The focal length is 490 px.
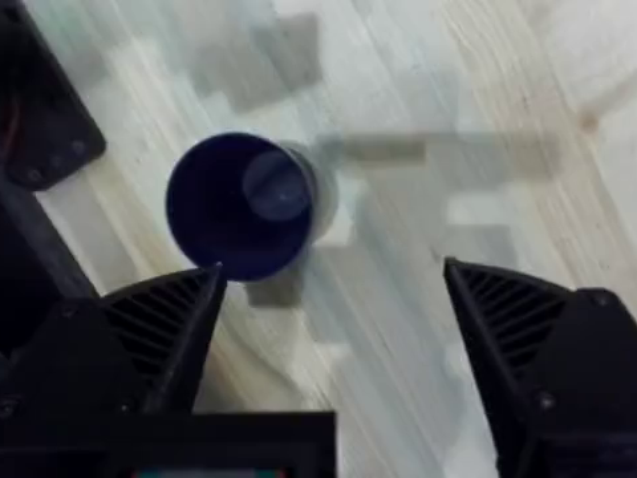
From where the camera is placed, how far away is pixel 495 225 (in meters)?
0.333

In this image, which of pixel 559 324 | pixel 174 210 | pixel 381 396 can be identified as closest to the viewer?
pixel 559 324

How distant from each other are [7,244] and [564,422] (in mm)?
1499

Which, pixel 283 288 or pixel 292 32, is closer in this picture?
pixel 292 32

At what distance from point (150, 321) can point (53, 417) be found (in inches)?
1.95

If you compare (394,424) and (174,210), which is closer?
(174,210)

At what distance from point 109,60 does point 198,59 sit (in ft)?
0.210

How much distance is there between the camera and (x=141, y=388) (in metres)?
0.131

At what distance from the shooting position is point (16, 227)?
51.20 inches

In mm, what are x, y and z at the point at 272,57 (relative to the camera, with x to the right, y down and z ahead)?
(-31, -123, 327)

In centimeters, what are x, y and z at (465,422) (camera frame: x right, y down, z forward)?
(11.1, 13.9, 36.8)

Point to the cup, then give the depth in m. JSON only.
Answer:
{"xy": [240, 201], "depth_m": 0.340}

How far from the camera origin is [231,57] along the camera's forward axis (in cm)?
33.0

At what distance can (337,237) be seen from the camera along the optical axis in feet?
1.142

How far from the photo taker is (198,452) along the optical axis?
0.105 metres

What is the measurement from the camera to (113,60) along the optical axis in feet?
1.115

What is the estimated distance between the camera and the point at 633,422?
0.378 feet

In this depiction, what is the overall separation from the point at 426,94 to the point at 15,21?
0.283 m
